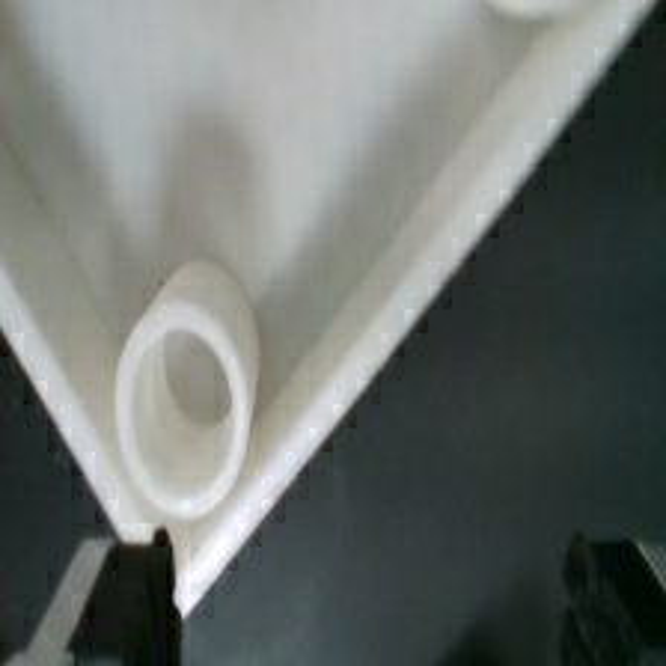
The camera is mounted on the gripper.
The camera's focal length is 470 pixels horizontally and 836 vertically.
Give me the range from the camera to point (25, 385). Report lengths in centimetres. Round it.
roughly 14 centimetres
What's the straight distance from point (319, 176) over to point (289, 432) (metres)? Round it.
roughly 0.04 metres
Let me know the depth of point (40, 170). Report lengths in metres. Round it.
roughly 0.13 metres
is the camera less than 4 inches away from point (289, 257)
no
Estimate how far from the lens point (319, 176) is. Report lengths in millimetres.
roughly 137 millimetres
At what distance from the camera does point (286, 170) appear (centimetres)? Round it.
roughly 14 centimetres
